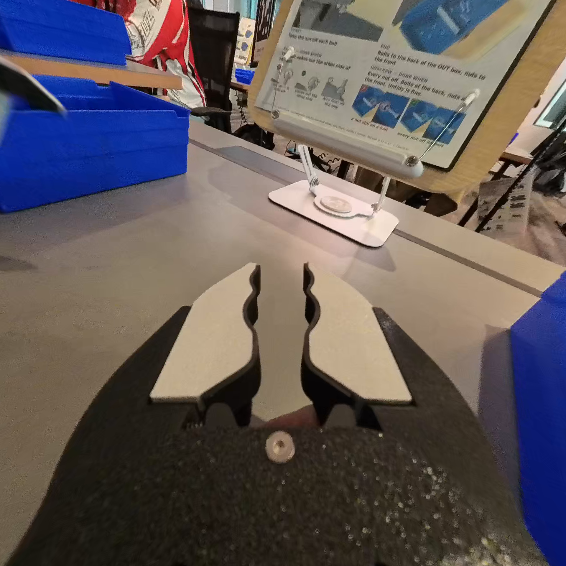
farther from camera: the spot at pixel (234, 403) or the spot at pixel (516, 273)?
a: the spot at pixel (234, 403) b: the spot at pixel (516, 273)
Answer: b
Tell me: the spot at pixel (295, 158) or the spot at pixel (383, 396), which is nearer the camera?
a: the spot at pixel (295, 158) b: the spot at pixel (383, 396)
Answer: b
Say the depth of the spot at pixel (278, 524).
a: 4 cm b: 2 cm c: 7 cm
Answer: a
How far is it from the spot at pixel (234, 403) over to the spot at pixel (295, 158)?
a: 577 cm b: 335 cm c: 993 cm
Answer: b
Which lies at a shorter distance from the camera: the spot at pixel (218, 375) or the spot at pixel (119, 146)?
a: the spot at pixel (218, 375) b: the spot at pixel (119, 146)
Answer: a
